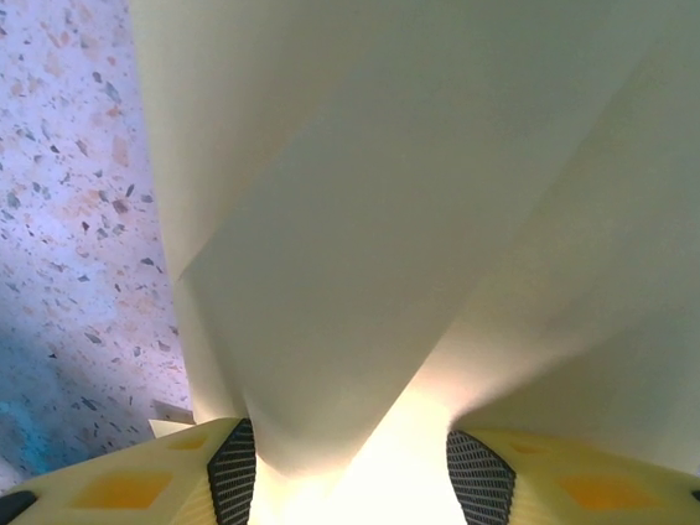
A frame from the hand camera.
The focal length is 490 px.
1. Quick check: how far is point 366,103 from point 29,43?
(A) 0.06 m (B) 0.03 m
(A) 0.06 m
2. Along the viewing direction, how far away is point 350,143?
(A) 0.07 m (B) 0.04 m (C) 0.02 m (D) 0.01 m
(A) 0.07 m
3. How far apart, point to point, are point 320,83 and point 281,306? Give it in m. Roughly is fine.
0.04 m
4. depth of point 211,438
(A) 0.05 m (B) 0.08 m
(B) 0.08 m
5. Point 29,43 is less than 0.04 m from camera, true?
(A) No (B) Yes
(A) No
